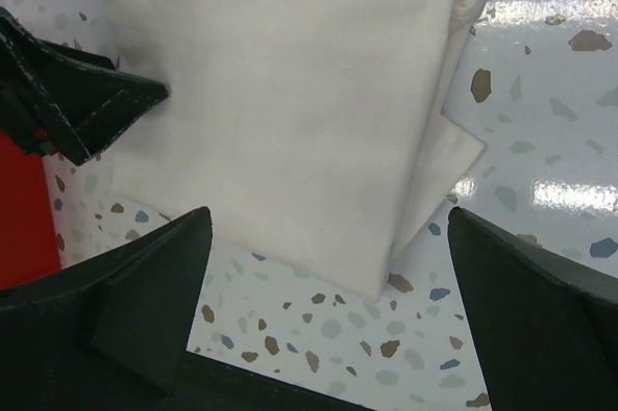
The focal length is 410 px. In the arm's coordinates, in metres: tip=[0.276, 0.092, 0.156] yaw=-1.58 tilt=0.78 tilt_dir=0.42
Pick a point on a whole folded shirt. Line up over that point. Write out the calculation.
Whole folded shirt: at (293, 99)
Going straight down, the gripper lands at: (403, 163)
Gap right in the image ≈ -0.074 m
Gap up in the image ≈ 0.040 m
Image right, in the arm's axes = (cos(yaw), sin(yaw)) = (cos(-1.58), sin(-1.58)) = (-0.009, -1.000)
Image up, in the arm's axes = (-sin(yaw), cos(yaw)) = (1.000, -0.009)
Move = gap right · image right + gap up · image up = -0.074 · (-0.009, -1.000) + 0.040 · (1.000, -0.009) = (0.041, 0.074) m
Goal = tip + move = (0.276, 0.092) + (0.041, 0.074) = (0.317, 0.166) m
Distance to move = √(0.041² + 0.074²) = 0.085 m
Lined up to begin with (within 0.02 m)? 0.085 ≥ 0.02, so no
